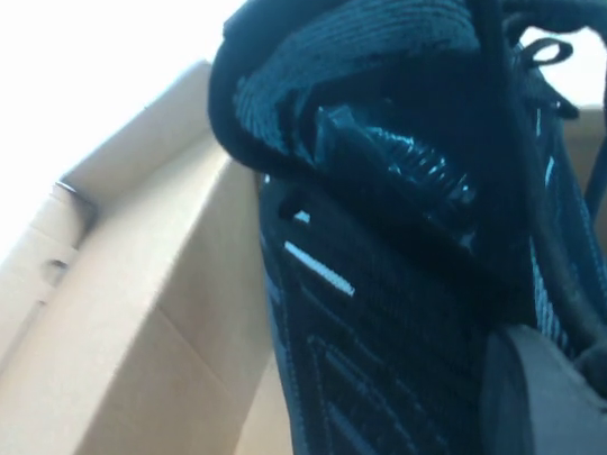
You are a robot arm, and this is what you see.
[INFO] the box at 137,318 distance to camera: 34.0 centimetres
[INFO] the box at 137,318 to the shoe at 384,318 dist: 23.6 centimetres
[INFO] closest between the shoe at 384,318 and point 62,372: The shoe at 384,318
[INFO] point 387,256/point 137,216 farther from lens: Point 137,216
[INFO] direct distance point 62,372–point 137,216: 12.3 centimetres
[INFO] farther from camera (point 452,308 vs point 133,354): Point 133,354
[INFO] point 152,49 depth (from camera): 66.2 centimetres
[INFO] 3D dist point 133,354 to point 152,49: 41.6 centimetres
